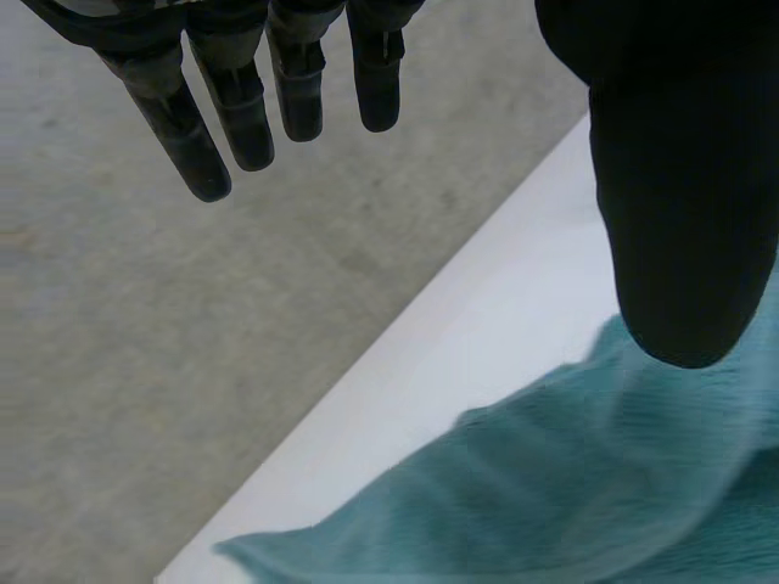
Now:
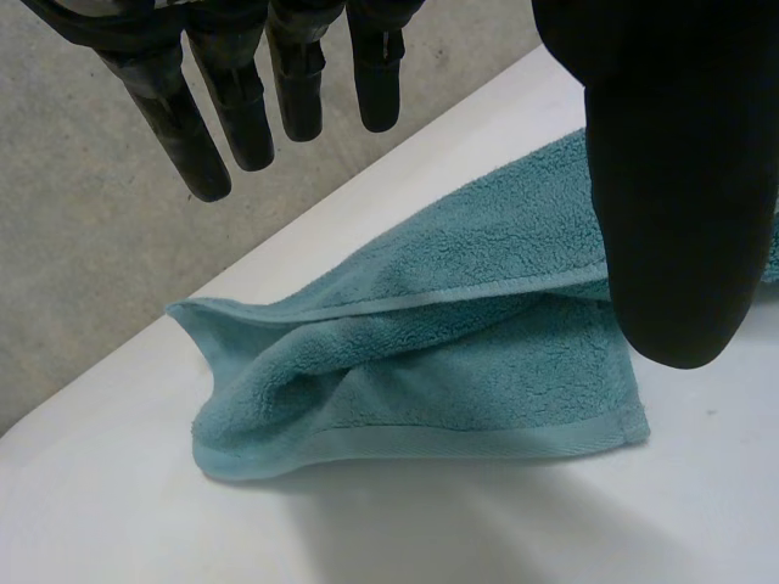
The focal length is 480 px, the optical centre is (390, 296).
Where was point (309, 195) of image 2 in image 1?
[348, 355]
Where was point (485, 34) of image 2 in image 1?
[485, 168]
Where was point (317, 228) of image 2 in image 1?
[355, 397]
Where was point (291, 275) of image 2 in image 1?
[333, 462]
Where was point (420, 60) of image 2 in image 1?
[428, 208]
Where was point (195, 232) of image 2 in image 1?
[249, 415]
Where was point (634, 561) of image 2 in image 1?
out of view
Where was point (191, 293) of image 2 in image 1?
[254, 472]
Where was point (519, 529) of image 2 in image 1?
out of view
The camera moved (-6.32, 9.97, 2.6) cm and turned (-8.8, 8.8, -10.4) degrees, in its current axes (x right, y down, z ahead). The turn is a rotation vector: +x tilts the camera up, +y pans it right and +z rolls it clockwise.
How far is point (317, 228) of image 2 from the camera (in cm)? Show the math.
Match in image 1: (355, 397)
Lens distortion: small
Corrected for the turn = (355, 397) rotated by (8.8, -8.8, 10.4) degrees = (270, 309)
Shift in y = 309 − 228 = 81 px
Pixels from centre = 309 − 296 = 13 px
Depth = (focal length × move down − pixels from centre × move ahead) ÷ shift = (480 × 9.97 − 13 × 2.6) ÷ 81 = (4785.6 − 33.8) ÷ 81 = 4751.8 ÷ 81 = 58.7 cm
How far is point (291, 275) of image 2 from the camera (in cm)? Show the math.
Match in image 1: (333, 462)
Lens distortion: small
Corrected for the turn = (333, 462) rotated by (8.8, -8.8, 10.4) degrees = (238, 368)
Shift in y = 368 − 275 = 93 px
Pixels from centre = 368 − 296 = 72 px
Depth = (focal length × move down − pixels from centre × move ahead) ÷ shift = (480 × 9.97 − 72 × 2.6) ÷ 93 = (4785.6 − 187.2) ÷ 93 = 4598.4 ÷ 93 = 49.4 cm
